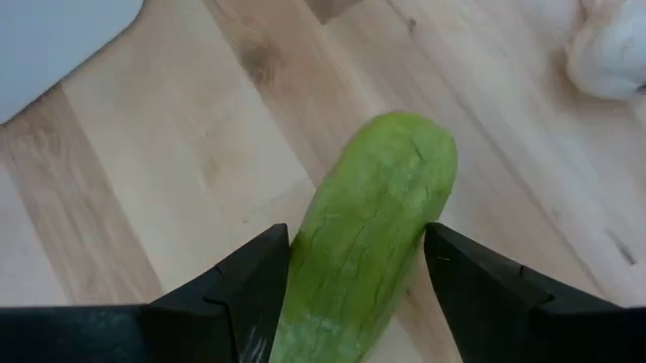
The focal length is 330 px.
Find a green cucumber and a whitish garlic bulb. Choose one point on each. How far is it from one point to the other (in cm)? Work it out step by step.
Green cucumber: at (385, 190), depth: about 10.6 cm
Whitish garlic bulb: at (607, 49), depth: about 11.3 cm
Difference across the image: about 9.3 cm
Depth difference = 11.3 - 10.6 = 0.7 cm
Total distance = sqrt(difference across the image^2 + depth difference^2) = sqrt(9.3^2 + 0.7^2) = 9.3 cm
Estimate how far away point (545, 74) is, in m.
0.14
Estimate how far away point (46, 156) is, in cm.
16.8
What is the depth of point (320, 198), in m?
0.11
